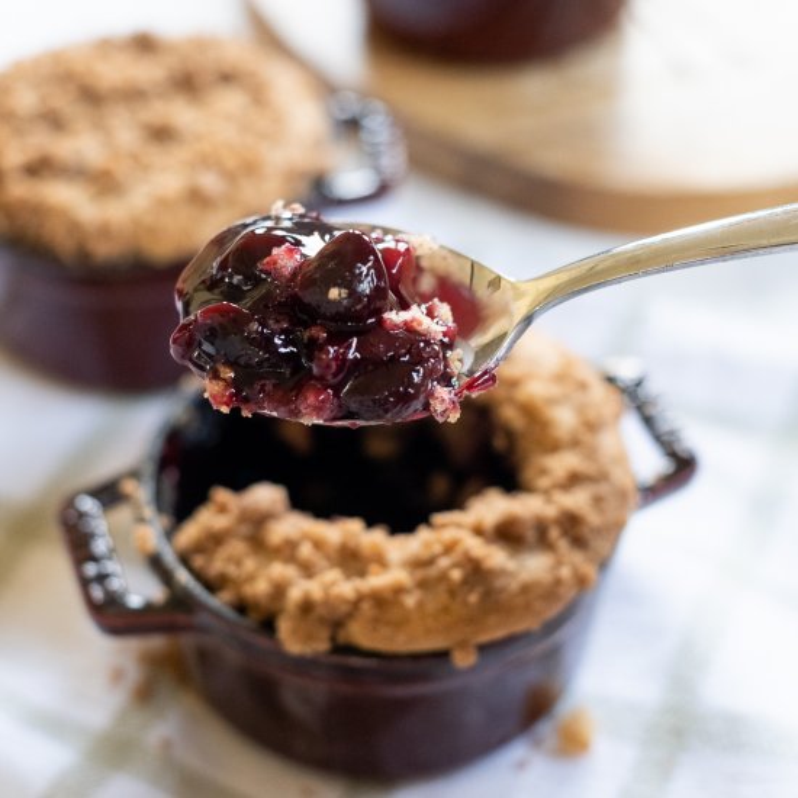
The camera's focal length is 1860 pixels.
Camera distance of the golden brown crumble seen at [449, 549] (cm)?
The camera is 36.7 cm from the golden brown crumble seen at [449, 549].
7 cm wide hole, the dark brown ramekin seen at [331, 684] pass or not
No.
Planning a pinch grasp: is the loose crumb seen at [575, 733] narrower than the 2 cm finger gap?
Yes.
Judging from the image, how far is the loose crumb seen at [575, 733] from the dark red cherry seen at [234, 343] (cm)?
They're about 12.2 cm apart.
